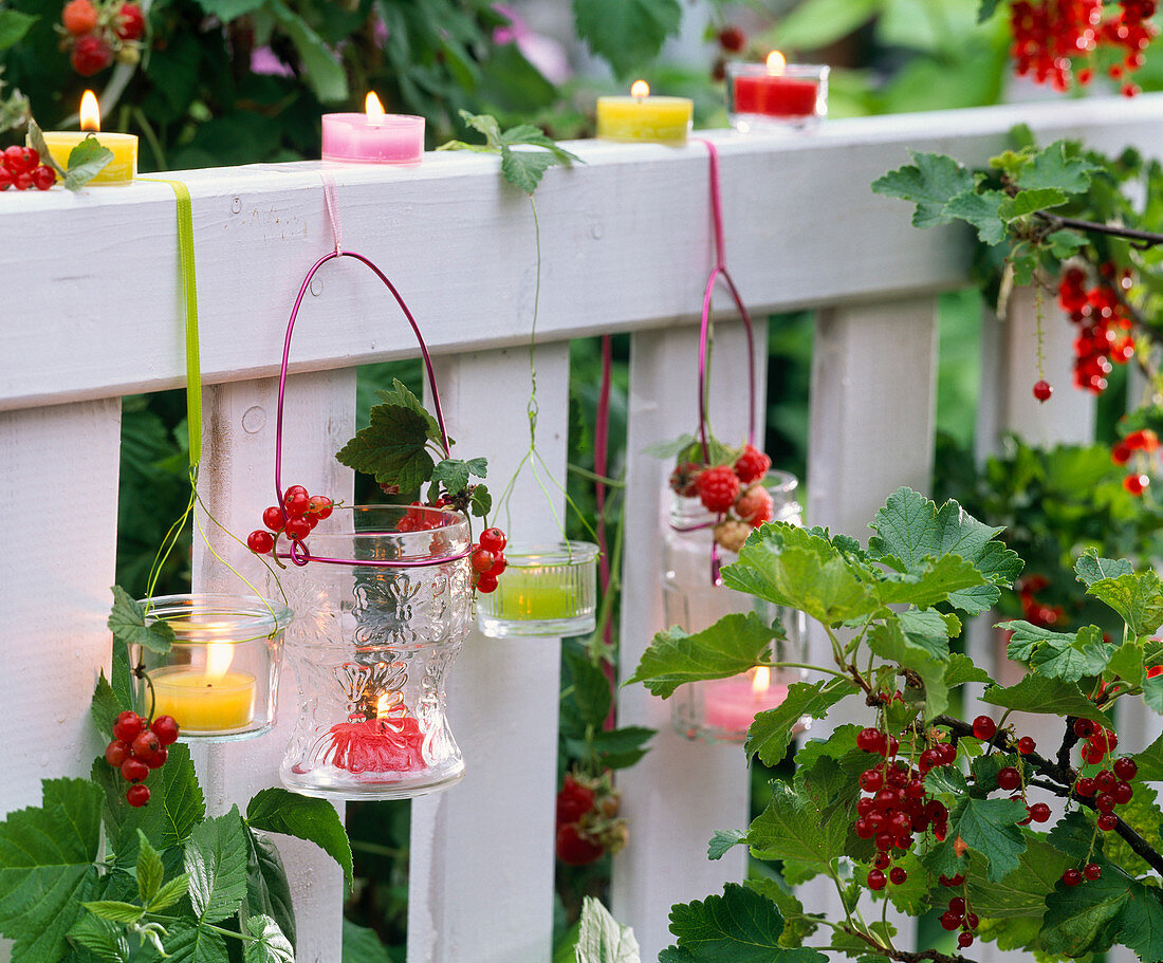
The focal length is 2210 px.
Prompt: Estimate the camera's range to the hanging glass jar at <719, 602>.
a: 1034 mm
b: 1981 mm
c: 3795 mm
Response: a

Prompt: I need the actual distance from the hanging glass jar at <719, 602> to the glass jar lantern at <376, 652>, not the on-screen one.
a: 228 mm
b: 107 mm
c: 50 mm
Response: a

Prompt: Depth of the green ribbon from the viewer?
a: 450 mm
b: 823 mm
Response: b

